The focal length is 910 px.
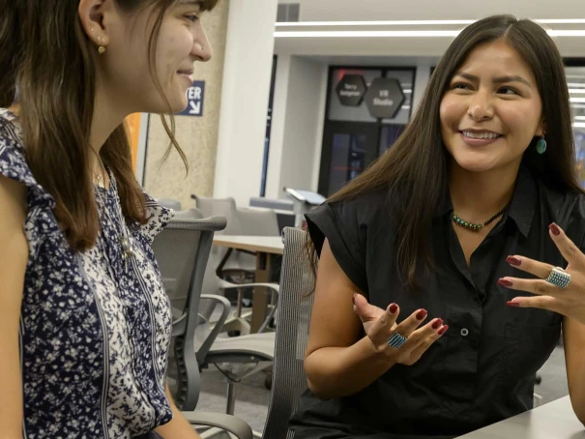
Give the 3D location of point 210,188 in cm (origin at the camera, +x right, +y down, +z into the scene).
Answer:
(-67, -25, 748)

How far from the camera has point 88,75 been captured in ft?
3.45

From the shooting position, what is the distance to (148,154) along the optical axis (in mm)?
7503

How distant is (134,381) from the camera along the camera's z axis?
105 centimetres

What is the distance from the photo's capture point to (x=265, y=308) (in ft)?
15.3

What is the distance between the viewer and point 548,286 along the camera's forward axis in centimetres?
115

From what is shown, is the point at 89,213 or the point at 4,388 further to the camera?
the point at 89,213

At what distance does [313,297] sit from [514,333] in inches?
14.6

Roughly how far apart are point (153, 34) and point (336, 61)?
46.5 ft

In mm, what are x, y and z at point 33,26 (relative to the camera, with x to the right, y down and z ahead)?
(-292, -217, 1044)

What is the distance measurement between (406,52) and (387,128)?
2.16 meters

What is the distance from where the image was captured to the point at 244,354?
2.66 m

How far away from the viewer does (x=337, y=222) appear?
157cm

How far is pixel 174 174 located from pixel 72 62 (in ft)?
20.6

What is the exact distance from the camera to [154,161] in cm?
733

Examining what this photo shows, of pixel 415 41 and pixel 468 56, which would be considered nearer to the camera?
pixel 468 56

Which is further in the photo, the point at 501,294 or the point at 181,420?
the point at 501,294

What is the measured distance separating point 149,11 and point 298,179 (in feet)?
46.8

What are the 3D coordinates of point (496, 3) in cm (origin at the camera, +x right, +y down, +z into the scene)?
(215, -227, 963)

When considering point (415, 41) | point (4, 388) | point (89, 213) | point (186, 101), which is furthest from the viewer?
point (415, 41)

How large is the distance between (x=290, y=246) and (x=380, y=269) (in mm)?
258

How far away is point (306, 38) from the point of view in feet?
42.6

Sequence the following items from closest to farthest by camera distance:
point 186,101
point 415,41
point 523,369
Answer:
point 186,101
point 523,369
point 415,41
